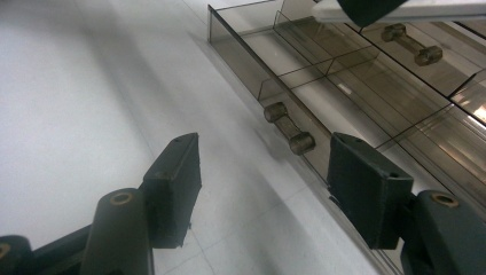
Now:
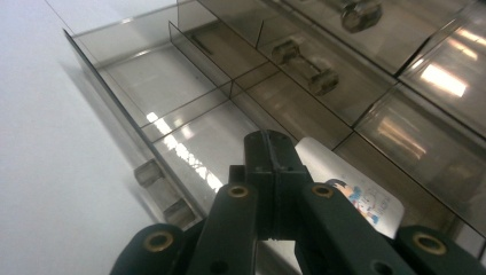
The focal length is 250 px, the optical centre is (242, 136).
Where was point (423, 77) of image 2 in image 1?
out of view
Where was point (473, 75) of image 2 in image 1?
out of view
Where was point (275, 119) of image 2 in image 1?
[365, 96]
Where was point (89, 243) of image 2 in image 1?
[225, 158]
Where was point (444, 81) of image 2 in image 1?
out of view
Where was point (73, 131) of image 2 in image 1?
[205, 80]
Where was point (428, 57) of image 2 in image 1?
out of view
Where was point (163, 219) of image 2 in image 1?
[279, 152]
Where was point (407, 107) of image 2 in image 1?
out of view
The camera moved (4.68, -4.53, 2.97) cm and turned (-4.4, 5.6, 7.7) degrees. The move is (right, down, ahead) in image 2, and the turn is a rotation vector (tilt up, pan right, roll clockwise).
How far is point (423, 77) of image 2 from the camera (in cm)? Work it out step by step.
Same point in image 1: out of view, so can't triangulate
Depth by eye ≈ 9.1 cm
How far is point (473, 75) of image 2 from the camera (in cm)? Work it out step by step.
Same point in image 1: out of view, so can't triangulate
Depth by eye ≈ 8.0 cm
